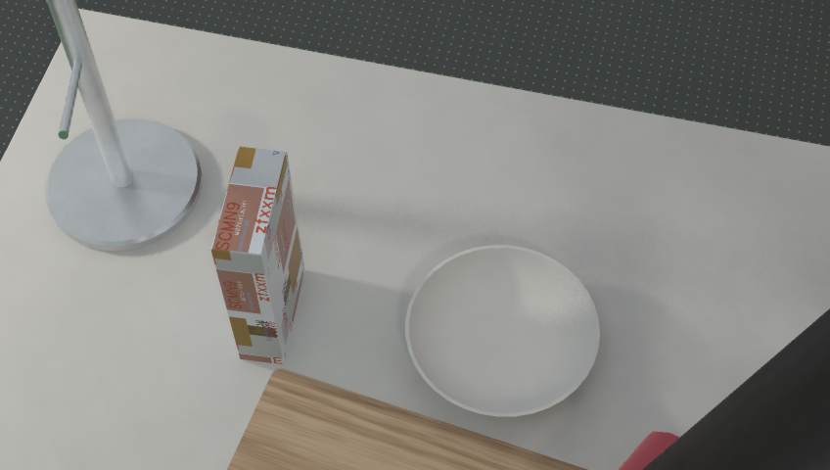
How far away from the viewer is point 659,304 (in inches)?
43.29

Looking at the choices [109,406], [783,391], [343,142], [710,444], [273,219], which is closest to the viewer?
[783,391]

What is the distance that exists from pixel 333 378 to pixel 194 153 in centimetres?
25.8

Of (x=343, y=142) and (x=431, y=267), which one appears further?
(x=343, y=142)

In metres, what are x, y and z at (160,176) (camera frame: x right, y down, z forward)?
(-0.229, -0.052, 1.156)

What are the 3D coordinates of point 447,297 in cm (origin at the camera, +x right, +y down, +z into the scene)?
(2.8, 5.2, 108.7)

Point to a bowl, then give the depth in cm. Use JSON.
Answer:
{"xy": [502, 330], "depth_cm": 108.2}

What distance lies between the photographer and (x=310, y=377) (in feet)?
3.492

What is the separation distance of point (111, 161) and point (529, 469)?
44.4 cm

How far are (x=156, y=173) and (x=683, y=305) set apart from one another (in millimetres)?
480

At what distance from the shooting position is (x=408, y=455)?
1026 millimetres

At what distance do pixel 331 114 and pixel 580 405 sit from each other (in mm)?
368

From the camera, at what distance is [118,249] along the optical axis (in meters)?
1.126

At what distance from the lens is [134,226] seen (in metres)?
1.128

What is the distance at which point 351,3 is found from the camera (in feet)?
7.782

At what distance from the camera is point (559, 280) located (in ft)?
3.545

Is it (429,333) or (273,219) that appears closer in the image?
(273,219)

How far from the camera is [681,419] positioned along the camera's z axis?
1042mm
